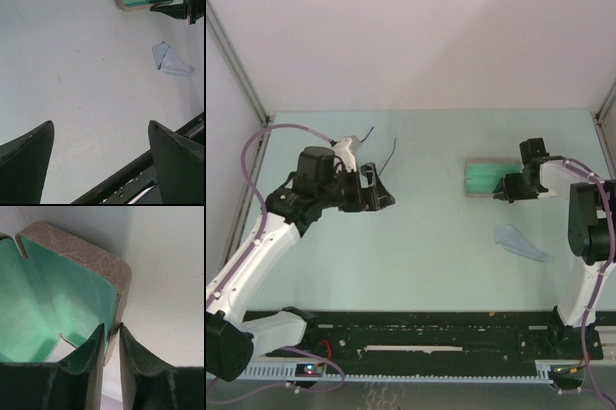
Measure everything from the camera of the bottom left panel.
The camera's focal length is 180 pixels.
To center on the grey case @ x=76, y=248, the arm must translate left.
